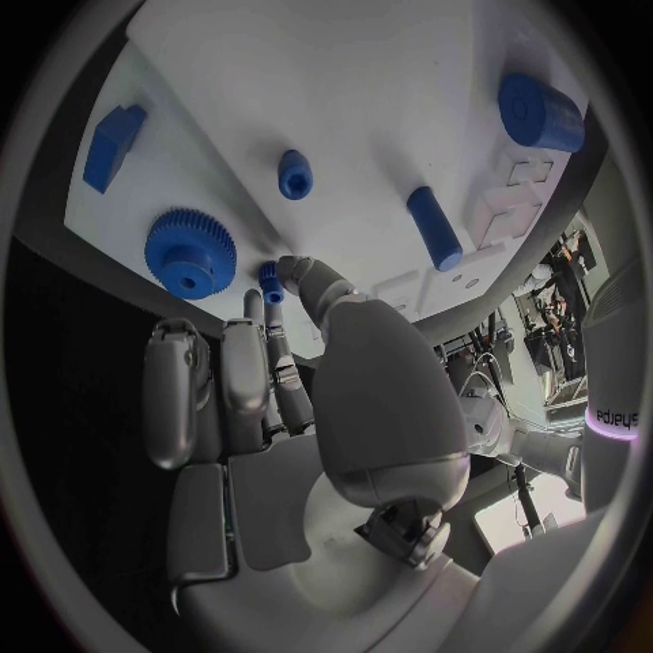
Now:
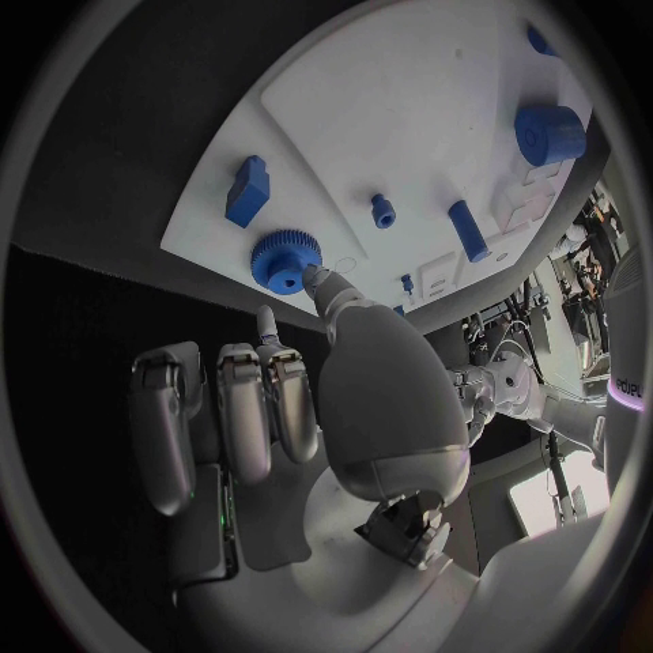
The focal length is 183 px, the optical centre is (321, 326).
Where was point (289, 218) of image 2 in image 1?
[183, 193]
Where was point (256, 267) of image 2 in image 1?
[149, 257]
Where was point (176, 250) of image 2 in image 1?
[76, 228]
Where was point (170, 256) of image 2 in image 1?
[76, 235]
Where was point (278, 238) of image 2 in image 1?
[173, 221]
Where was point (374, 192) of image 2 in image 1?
[285, 148]
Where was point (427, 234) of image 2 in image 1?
[379, 235]
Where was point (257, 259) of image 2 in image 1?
[148, 246]
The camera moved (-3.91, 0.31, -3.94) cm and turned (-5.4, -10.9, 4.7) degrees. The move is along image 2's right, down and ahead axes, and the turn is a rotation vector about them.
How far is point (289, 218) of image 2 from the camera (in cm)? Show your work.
Match in image 1: (183, 193)
Lens distortion: too large to triangulate
Depth by eye ~ 11.5 cm
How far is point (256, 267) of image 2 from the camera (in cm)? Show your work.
Match in image 1: (149, 257)
Lens distortion: too large to triangulate
Depth by eye ~ 13.2 cm
